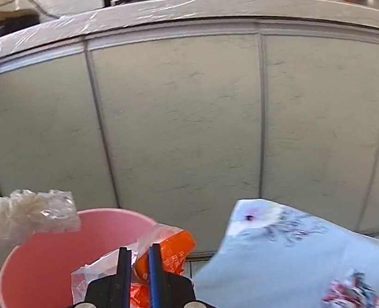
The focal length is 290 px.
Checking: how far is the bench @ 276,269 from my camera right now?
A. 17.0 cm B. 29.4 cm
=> B.
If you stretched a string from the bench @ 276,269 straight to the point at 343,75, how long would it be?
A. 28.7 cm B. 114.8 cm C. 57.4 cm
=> C.
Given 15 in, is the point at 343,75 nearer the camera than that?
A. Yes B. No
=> B.
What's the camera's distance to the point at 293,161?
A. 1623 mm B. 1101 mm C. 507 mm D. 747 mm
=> D.
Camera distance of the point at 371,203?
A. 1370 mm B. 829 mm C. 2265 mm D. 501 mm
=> B.
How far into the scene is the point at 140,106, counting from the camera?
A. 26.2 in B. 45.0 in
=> A.
